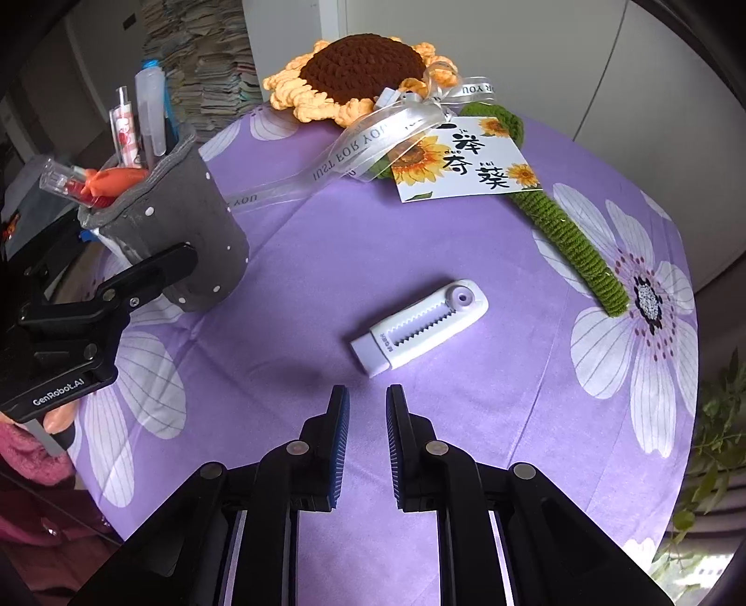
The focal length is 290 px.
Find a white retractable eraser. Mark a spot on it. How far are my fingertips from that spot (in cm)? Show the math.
Where the fingertips would meet: pixel (373, 397), depth ≈ 12.9 cm
White retractable eraser: pixel (420, 329), depth ≈ 14.6 cm
Ahead = object depth − fingertip depth = 14.6 − 12.9 = 1.7 cm
Right of the fingertips ≈ 2.4 cm
Down from the fingertips ≈ -3.1 cm
Distance = √(ahead² + right² + down²) = √(1.7² + 2.4² + (-3.1)²) = 4.3 cm
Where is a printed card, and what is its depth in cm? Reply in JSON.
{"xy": [466, 163], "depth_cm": 17.9}
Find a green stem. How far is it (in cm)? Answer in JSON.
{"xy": [574, 247], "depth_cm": 16.3}
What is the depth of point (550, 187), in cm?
21.2
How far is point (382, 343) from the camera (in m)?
0.14
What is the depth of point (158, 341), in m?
0.15
